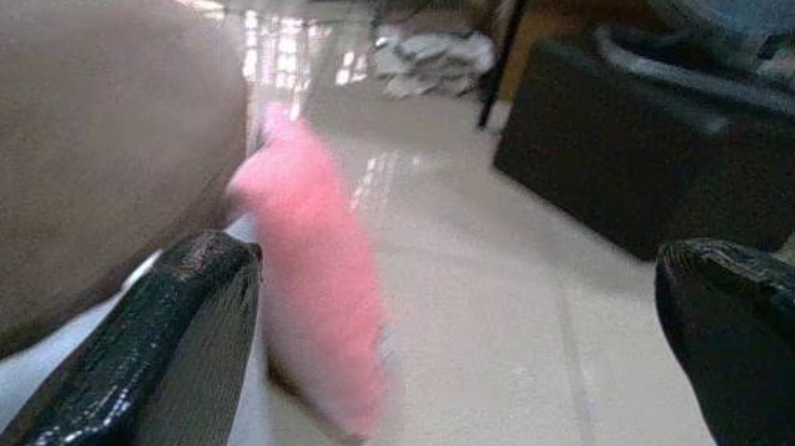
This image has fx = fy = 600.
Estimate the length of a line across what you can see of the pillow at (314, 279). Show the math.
Physical span ≈ 39.8 cm
Endpoints: (272, 105), (352, 438)
Span in the image = √((352 - 272)² + (438 - 105)²) = 342 px
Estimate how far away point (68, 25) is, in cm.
61.7
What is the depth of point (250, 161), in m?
0.588
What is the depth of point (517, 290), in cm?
95.5
